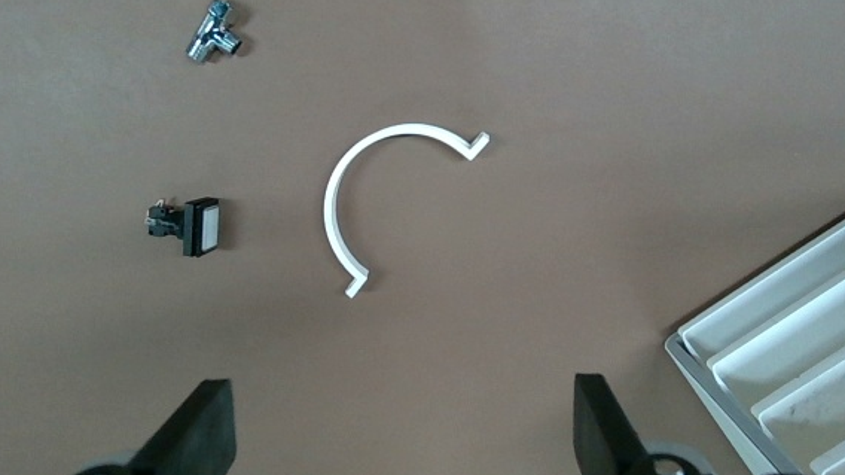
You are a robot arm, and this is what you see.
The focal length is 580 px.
| sideways alignment to the white curved strip at (403, 130) | Left by 3 cm. |
| forward distance from the gripper tips along the approach axis to the white curved strip at (403, 130) | 38 cm. |
